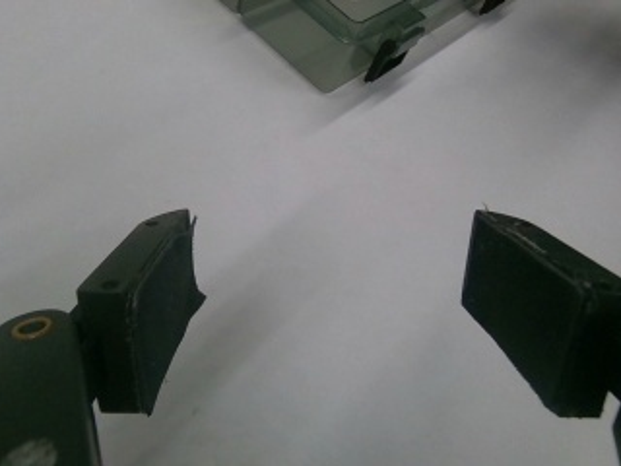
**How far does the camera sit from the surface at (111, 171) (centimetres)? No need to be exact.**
15cm

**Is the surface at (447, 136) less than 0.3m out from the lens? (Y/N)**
Y

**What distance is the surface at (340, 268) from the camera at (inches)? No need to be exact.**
6in

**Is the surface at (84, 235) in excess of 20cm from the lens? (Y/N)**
N

